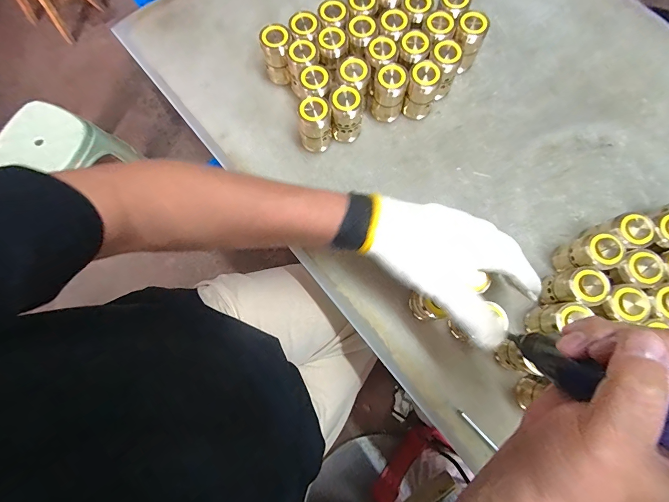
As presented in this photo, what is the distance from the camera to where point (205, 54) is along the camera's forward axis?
0.479 metres

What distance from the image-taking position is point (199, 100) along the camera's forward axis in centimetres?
46.9

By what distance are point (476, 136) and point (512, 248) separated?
0.183 meters

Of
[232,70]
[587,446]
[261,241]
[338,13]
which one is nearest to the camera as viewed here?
[587,446]

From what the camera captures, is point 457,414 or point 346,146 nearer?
point 457,414

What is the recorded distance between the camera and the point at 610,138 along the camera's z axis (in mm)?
433

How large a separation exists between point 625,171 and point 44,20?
204.9cm

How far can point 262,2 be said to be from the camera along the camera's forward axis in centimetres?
49.8

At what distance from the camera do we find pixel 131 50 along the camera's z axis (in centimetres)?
49.1

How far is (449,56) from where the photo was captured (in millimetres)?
399

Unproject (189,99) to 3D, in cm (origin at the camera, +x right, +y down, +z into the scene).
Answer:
(-20.1, -20.9, 47.3)

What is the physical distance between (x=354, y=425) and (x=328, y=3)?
1.067 metres

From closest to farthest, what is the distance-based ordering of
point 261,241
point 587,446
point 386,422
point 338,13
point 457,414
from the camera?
1. point 587,446
2. point 261,241
3. point 457,414
4. point 338,13
5. point 386,422

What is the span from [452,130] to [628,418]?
37.1 centimetres

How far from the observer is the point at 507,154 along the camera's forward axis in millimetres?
435

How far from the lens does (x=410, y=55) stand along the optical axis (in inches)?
16.08

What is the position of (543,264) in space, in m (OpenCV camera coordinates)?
(0.244, 0.016, 0.400)

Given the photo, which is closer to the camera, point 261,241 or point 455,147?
point 261,241

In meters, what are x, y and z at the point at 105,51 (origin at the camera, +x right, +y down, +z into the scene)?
(-0.973, -0.848, 1.454)

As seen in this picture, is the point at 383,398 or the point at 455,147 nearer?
the point at 455,147

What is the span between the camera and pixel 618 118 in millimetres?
437

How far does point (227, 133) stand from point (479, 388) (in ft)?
1.419

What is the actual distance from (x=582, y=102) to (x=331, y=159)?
33.3cm
